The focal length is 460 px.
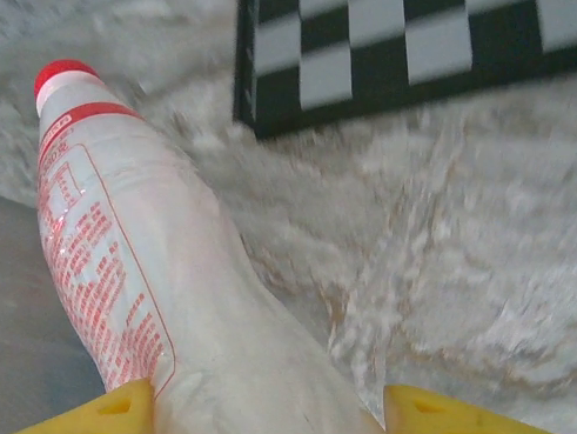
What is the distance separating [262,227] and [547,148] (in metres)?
0.211

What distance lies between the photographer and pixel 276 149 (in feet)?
1.293

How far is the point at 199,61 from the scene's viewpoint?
463 mm

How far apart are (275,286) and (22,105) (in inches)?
17.80

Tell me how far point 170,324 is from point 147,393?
14mm

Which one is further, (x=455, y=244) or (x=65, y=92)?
(x=455, y=244)

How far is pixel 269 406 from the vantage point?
0.077 m

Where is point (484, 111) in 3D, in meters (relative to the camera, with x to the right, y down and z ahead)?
(0.136, -0.073, 0.326)

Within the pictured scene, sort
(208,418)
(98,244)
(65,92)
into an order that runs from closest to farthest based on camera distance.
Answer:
(208,418), (98,244), (65,92)

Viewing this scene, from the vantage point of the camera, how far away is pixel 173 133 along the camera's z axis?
1.488 feet

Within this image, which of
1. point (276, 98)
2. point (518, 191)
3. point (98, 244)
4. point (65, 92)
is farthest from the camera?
point (276, 98)

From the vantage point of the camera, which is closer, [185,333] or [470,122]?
[185,333]

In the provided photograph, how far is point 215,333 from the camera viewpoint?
87 mm

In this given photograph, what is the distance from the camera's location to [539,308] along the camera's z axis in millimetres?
280

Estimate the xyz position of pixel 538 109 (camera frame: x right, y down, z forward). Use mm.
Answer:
(165, -71, 311)

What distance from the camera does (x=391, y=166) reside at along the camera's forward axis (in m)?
0.345

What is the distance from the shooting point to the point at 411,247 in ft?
1.062

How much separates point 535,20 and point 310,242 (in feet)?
0.672

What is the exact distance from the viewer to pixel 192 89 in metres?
0.457

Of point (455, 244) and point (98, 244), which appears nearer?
point (98, 244)

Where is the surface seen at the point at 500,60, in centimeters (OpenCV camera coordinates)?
(13.0, -9.6, 29.0)

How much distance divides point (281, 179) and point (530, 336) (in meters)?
0.213
